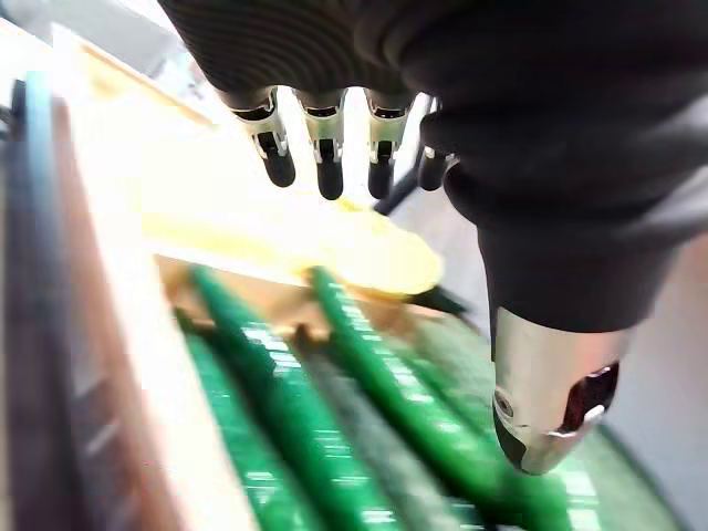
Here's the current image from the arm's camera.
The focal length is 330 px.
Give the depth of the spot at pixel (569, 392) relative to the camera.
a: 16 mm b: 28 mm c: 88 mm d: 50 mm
c: 88 mm

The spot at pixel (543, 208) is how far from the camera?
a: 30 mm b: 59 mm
b: 59 mm

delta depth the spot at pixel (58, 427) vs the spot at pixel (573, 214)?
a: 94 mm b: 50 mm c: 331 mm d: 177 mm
b: 50 mm

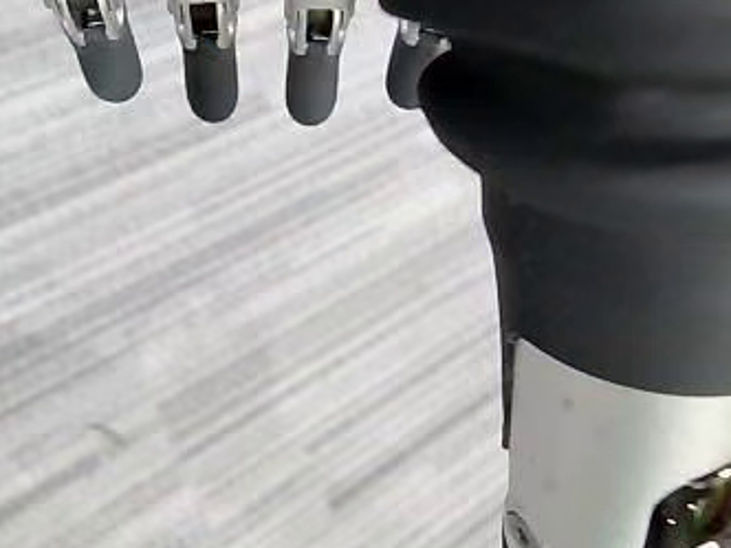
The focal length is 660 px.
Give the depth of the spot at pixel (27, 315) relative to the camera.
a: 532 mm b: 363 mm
a: 532 mm

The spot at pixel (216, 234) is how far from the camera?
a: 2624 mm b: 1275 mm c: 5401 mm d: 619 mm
d: 619 mm

